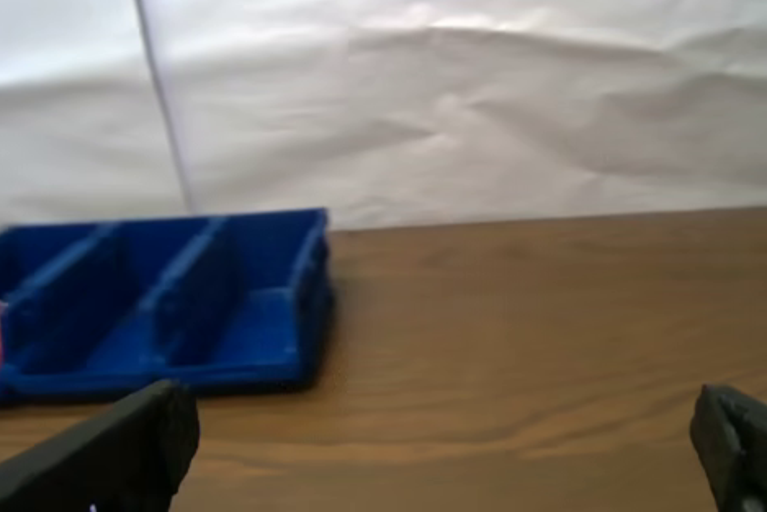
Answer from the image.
Operator: how much distance between gripper fingers and the blue tray seen at 182,298
(Unit: cm)
Robot: 34.5
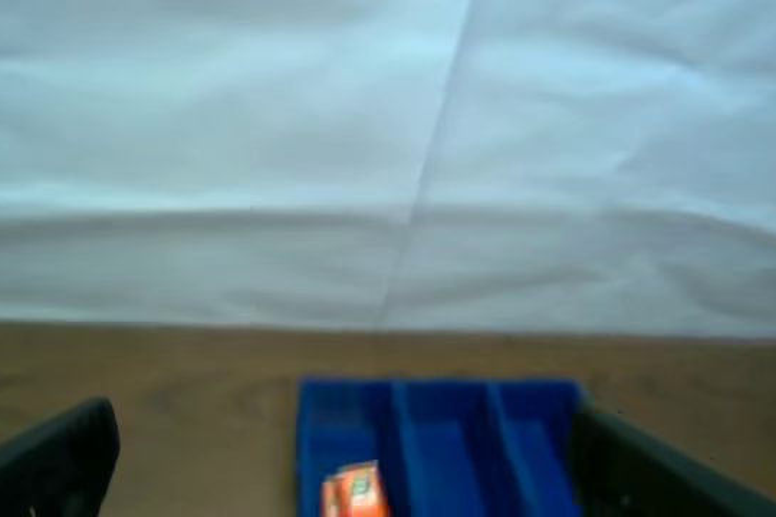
Operator: how much distance between gripper fingers and the white sheet seen at 352,164
(Unit: cm)
Robot: 35.4
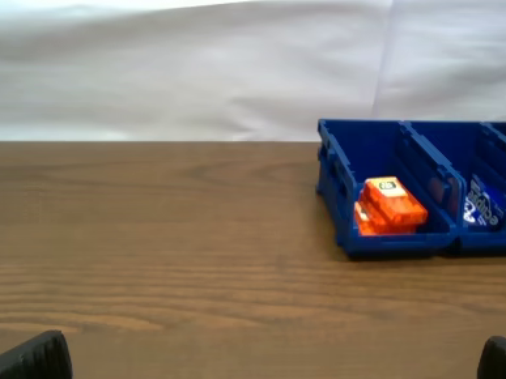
Operator: how much distance between gripper fingers and the blue tray seen at 429,153
(Unit: cm)
Robot: 35.7
